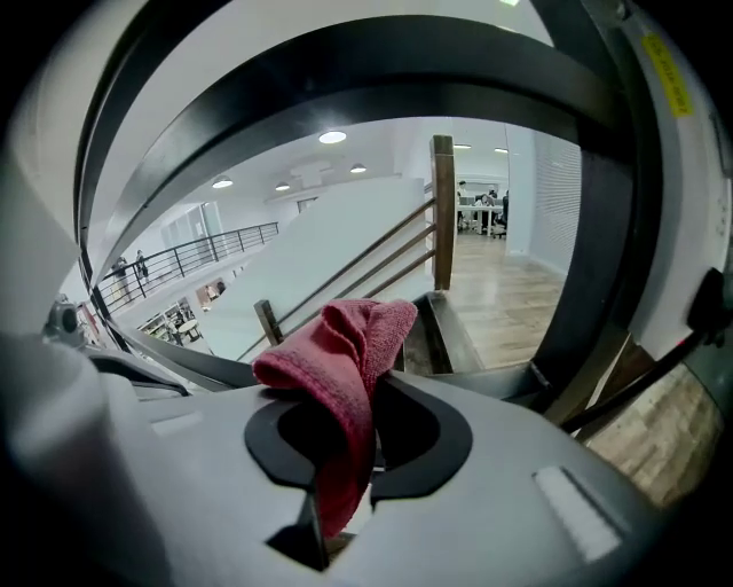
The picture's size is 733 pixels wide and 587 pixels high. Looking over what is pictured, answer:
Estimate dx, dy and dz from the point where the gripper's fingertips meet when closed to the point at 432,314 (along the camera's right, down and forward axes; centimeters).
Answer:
(50.6, 15.2, 112.6)

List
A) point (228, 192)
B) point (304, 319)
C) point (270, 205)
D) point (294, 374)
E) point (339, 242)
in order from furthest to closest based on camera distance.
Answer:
point (270, 205)
point (228, 192)
point (304, 319)
point (339, 242)
point (294, 374)

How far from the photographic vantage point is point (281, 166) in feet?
15.91

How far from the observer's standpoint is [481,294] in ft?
4.29

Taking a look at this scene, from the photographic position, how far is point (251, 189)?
5.26 meters

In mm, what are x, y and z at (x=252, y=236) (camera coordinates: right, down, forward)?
(-4280, -1915, 5803)

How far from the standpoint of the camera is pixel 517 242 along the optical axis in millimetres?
2019

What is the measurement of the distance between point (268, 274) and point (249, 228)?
5229 mm

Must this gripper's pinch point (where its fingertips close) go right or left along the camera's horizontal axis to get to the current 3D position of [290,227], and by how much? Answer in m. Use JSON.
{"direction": "left", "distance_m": 0.680}

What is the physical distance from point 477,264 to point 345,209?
169.8 cm

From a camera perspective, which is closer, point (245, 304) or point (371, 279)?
point (371, 279)

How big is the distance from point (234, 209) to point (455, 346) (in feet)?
23.40

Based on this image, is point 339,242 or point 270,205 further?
point 270,205

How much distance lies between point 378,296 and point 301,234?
2.947 ft

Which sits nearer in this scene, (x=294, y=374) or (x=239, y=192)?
(x=294, y=374)

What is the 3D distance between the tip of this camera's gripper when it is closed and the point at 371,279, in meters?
1.44

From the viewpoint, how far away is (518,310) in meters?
1.03

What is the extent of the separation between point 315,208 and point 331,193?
18.8cm

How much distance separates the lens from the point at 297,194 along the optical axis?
605.9cm

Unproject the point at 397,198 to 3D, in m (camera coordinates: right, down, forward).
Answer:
(0.253, -0.681, 1.246)

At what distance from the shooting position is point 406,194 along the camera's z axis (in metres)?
1.22

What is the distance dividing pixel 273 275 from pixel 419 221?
1.52m

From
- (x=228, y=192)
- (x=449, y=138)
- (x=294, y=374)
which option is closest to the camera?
(x=294, y=374)

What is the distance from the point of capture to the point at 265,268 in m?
1.70

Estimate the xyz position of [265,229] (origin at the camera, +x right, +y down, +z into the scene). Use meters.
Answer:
(-4.177, -2.392, 6.490)

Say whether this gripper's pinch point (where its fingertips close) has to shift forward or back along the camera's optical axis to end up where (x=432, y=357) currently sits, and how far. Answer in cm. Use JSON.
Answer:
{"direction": "forward", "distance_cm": 87.4}

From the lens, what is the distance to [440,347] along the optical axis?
99.6 cm
